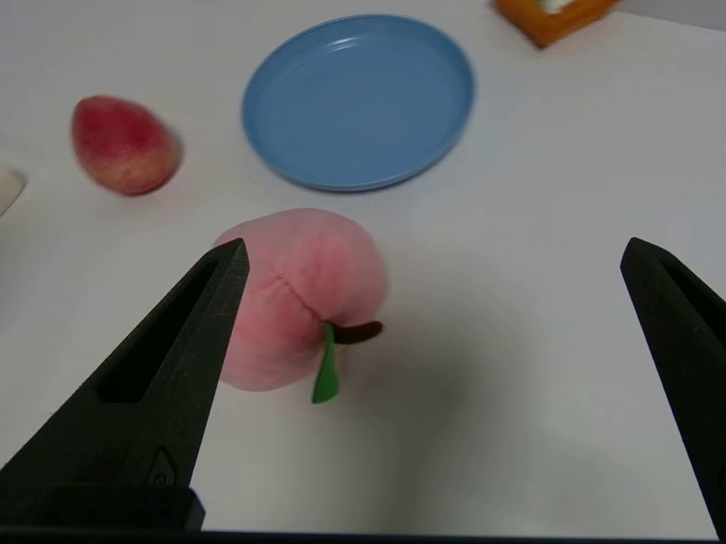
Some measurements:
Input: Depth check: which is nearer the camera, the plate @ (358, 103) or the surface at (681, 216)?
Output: the surface at (681, 216)
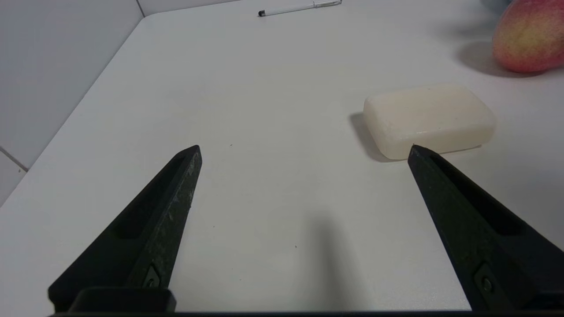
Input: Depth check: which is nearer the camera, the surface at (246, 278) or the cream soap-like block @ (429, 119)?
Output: the surface at (246, 278)
